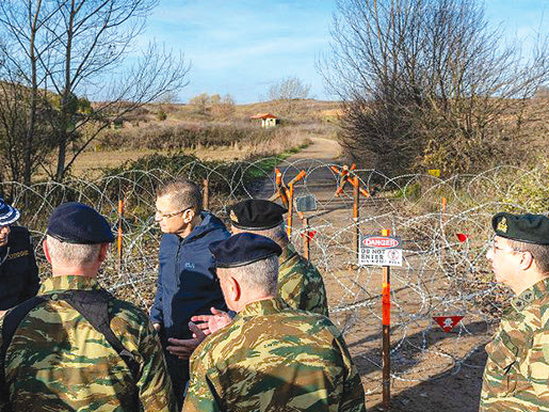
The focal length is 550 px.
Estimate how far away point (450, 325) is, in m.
4.688
